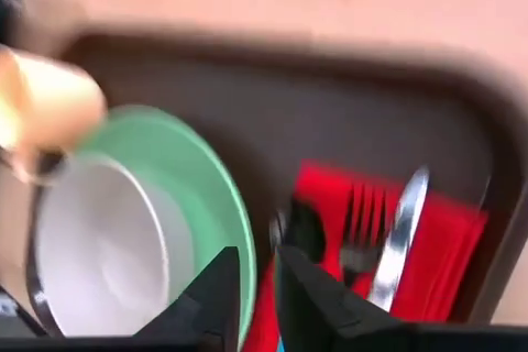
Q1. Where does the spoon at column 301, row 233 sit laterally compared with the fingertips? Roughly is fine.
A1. In the left-right direction, the spoon at column 301, row 233 is displaced from the claw by 44 millimetres to the right.

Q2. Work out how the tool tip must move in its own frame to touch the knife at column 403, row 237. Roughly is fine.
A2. In the end effector's frame, the offset from the fingertips to the knife at column 403, row 237 is 97 millimetres to the right, 39 millimetres down and 93 millimetres forward.

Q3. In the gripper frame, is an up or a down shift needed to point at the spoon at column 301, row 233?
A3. To aim directly at the spoon at column 301, row 233, the end effector must shift, in its own frame, down.

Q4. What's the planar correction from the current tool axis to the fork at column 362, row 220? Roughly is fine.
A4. To center the fork at column 362, row 220 on the tool axis, the gripper moves 80 millimetres to the right and 37 millimetres down.

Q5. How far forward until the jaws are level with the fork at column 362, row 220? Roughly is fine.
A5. The fingertips would come level with the fork at column 362, row 220 after a forward move of 112 millimetres.

